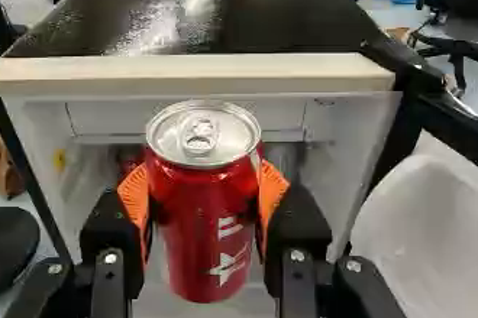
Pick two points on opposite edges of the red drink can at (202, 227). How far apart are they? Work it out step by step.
Actual span ≈ 11.6 cm
Endpoints: (202, 101), (202, 301)
Span in the image = 301 − 101 = 200 px
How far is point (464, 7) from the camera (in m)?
1.641
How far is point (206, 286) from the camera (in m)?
0.196
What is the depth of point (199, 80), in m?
0.354
